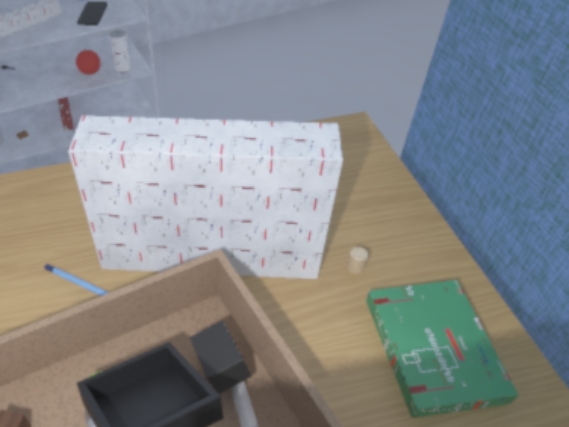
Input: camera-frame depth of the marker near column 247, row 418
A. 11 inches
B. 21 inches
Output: B
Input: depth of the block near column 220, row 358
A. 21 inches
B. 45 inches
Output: A
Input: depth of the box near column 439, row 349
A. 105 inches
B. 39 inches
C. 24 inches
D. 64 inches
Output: C
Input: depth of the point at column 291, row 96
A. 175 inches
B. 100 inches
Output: B
